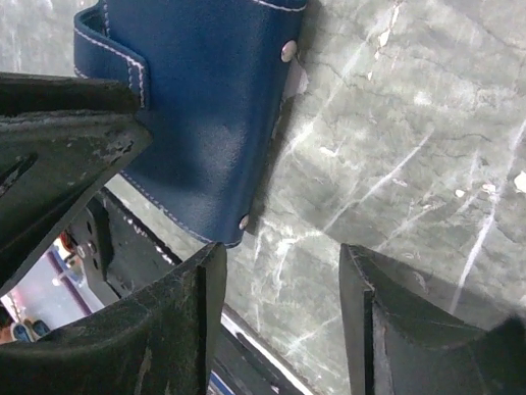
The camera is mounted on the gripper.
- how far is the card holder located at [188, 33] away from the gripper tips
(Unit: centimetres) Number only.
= 7.8
